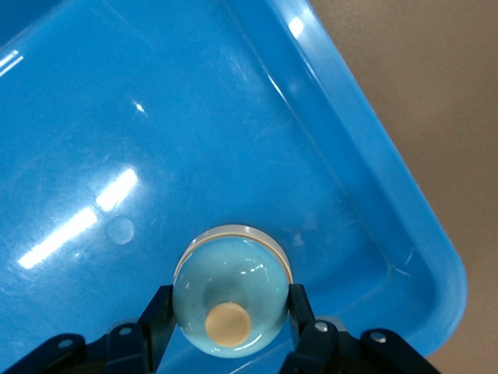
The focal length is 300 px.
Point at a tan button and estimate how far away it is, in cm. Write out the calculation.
Pixel: (227, 321)
Opposite edges: (212, 308), (244, 341)
Size in the image = sqrt((244 - 212)^2 + (341 - 308)^2) = 46 px
Actual size ≈ 2.0 cm
Distance = focal length * actual size / size in the image = 300 * 2.0 / 46 = 13.0 cm
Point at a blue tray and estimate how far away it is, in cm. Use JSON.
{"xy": [161, 122], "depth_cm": 15.7}
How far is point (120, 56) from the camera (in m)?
0.152
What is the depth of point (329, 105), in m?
0.129
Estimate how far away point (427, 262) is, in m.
0.138
